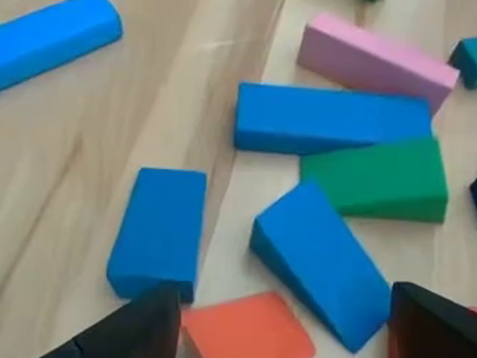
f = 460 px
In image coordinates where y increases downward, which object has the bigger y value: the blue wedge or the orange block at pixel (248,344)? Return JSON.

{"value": "the orange block"}

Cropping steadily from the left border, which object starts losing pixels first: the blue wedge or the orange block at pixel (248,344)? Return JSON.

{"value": "the orange block"}

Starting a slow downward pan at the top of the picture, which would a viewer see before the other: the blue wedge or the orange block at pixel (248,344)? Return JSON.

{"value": "the blue wedge"}

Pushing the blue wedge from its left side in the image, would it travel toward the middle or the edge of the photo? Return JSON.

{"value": "the edge"}

